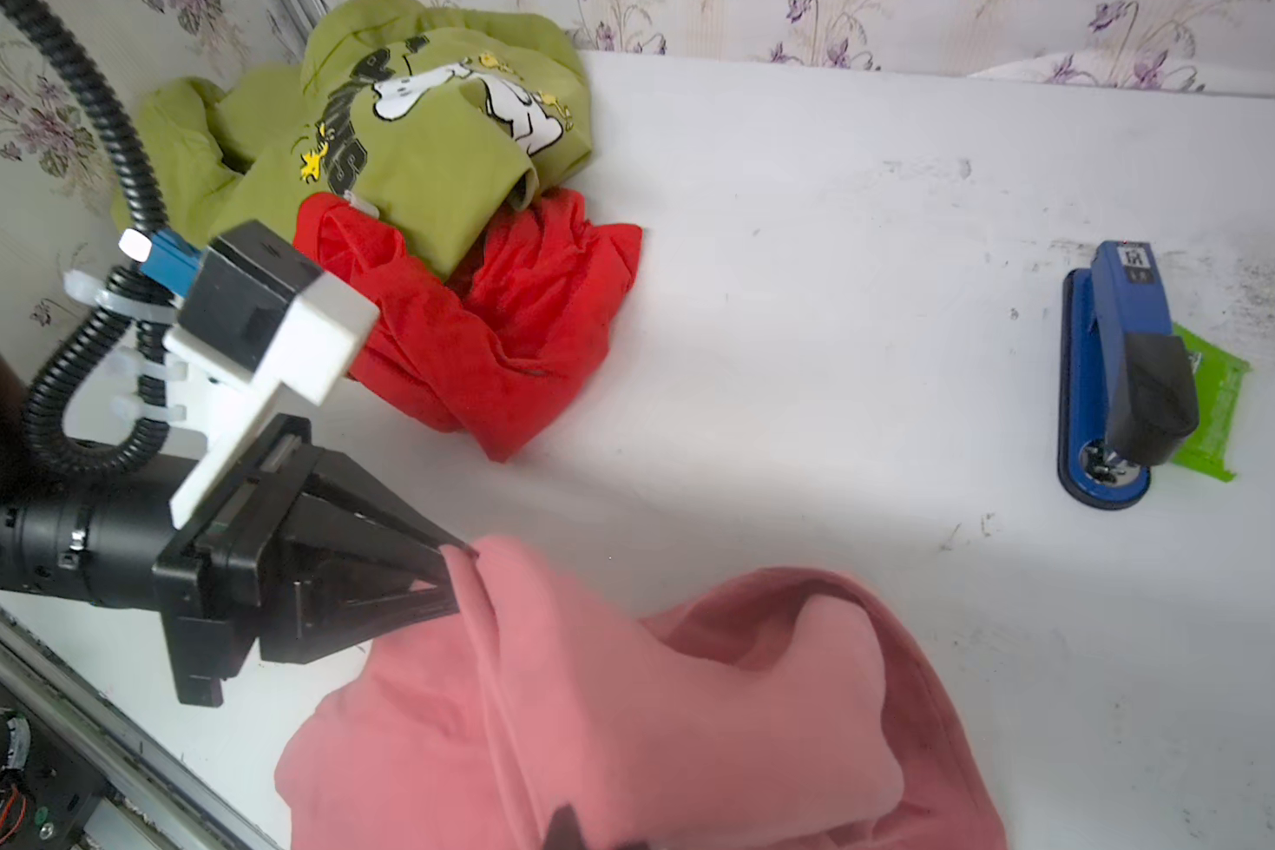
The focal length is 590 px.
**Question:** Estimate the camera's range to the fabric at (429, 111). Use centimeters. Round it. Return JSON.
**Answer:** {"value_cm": 41}

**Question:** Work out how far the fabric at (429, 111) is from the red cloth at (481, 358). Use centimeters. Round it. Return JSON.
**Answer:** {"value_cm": 18}

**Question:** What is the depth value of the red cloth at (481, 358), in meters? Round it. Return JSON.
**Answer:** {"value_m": 0.39}

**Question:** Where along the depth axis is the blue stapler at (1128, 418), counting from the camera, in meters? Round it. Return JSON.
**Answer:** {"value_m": 0.29}

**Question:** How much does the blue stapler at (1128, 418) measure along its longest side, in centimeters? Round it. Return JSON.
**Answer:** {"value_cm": 15}

